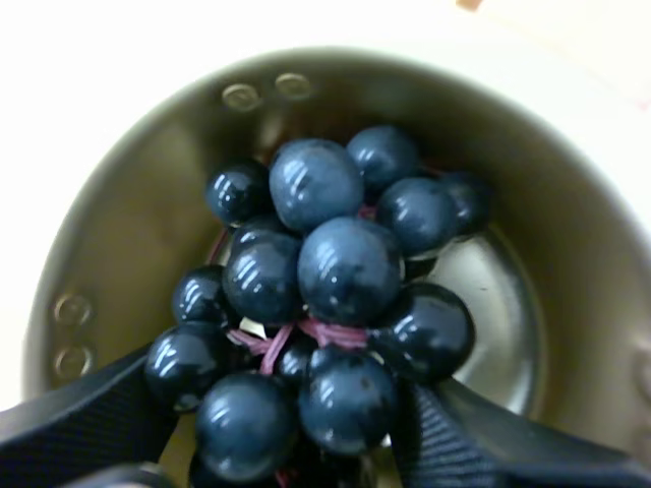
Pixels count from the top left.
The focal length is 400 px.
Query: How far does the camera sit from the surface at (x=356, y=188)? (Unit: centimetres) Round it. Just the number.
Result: 10
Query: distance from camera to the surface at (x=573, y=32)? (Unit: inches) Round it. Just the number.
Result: 5
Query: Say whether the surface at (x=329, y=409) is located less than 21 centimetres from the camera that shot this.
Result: Yes
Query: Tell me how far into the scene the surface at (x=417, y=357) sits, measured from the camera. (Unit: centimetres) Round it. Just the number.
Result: 9
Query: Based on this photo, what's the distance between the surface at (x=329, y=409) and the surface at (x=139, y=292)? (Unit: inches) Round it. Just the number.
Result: 4
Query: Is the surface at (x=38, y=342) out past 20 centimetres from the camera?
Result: No
